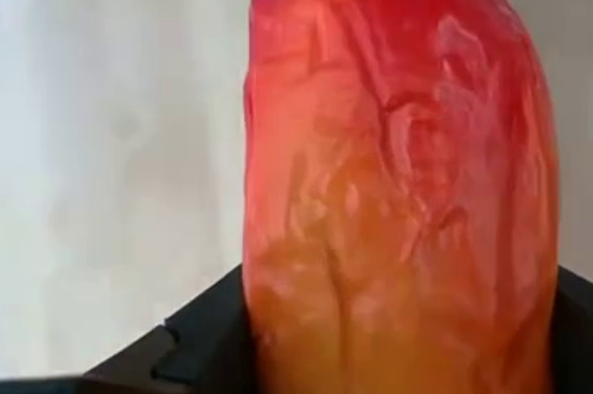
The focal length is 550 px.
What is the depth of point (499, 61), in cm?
8.2
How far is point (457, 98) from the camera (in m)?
0.079
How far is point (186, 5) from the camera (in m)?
0.223
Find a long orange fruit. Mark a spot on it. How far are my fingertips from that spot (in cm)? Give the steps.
Where the fingertips would meet: at (398, 275), depth ~ 11.0 cm
Long orange fruit: at (398, 192), depth ~ 7.7 cm
Forward = object depth - fingertip depth = 7.7 - 11.0 = -3.3 cm
Right of the fingertips ~ -0.3 cm
Down from the fingertips ~ -1.7 cm
Straight-line distance = sqrt(forward**2 + right**2 + down**2) = sqrt((-3.3)**2 + (-0.3)**2 + (-1.7)**2) = 3.7 cm
